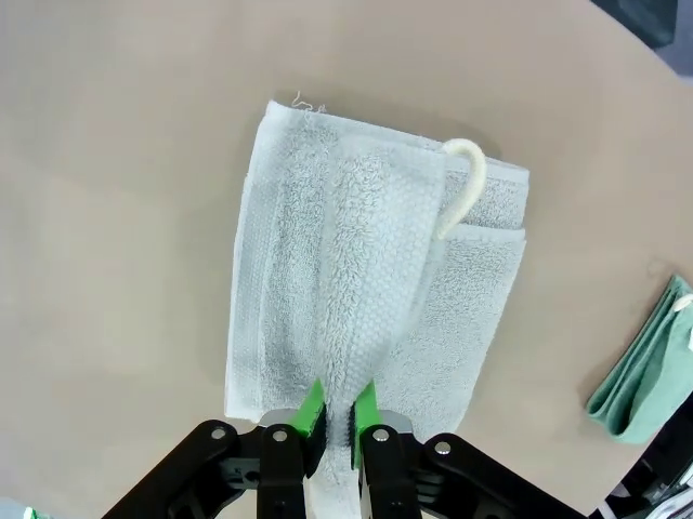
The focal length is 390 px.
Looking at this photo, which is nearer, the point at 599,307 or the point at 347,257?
the point at 347,257

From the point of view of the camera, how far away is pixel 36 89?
6.05 inches

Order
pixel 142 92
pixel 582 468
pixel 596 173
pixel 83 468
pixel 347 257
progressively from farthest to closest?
pixel 582 468 > pixel 83 468 > pixel 596 173 > pixel 142 92 > pixel 347 257

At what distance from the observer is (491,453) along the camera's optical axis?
323 mm

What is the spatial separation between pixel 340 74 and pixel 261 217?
0.275 feet

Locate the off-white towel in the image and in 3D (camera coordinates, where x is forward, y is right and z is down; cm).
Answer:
[368, 293], at (12.8, 0.7, 0.8)

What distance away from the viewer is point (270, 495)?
7.5cm

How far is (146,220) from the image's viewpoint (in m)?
0.196

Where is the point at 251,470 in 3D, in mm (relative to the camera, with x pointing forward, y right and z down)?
(91, -25, 53)

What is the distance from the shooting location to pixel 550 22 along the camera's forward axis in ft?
0.594

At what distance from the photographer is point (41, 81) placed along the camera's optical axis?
0.502 feet

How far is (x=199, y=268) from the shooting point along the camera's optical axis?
0.697 feet

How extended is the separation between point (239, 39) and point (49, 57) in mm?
115

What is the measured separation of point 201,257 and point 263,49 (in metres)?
0.118

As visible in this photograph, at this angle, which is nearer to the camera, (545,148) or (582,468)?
(545,148)

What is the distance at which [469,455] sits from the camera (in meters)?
0.090

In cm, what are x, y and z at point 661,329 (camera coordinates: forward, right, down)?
(27.6, 28.9, 5.6)

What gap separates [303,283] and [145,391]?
15.2cm
